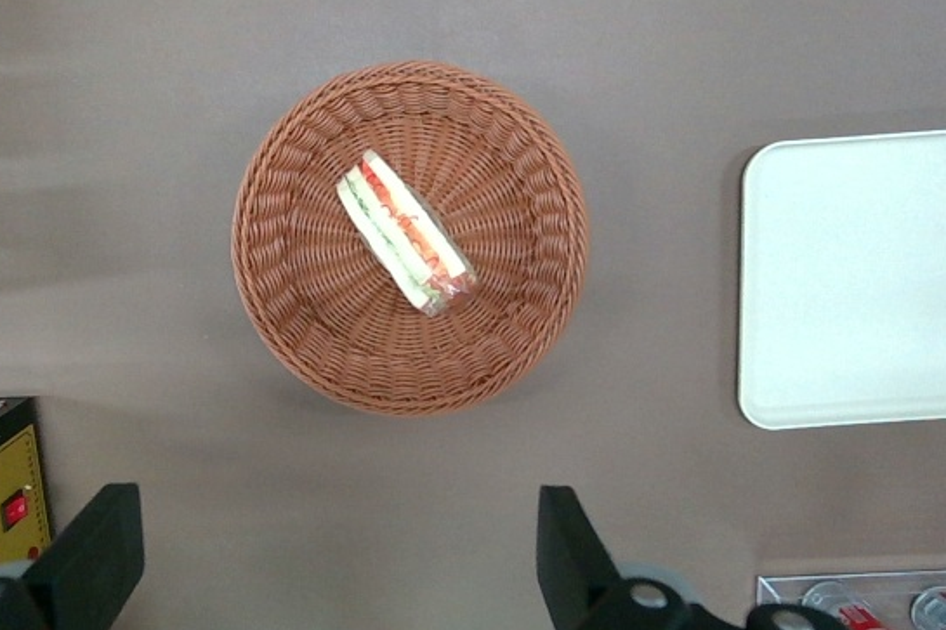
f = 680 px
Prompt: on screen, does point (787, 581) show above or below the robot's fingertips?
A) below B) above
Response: A

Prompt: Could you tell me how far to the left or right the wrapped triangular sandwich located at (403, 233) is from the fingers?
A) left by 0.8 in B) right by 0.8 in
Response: B

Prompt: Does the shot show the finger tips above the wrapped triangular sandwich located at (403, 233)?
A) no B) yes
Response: A

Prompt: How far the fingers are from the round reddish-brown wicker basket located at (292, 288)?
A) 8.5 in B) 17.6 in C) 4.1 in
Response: B

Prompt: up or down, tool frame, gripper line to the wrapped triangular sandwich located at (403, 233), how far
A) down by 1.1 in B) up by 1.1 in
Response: B

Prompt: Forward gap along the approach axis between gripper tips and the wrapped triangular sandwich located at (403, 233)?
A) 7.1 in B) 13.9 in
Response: B

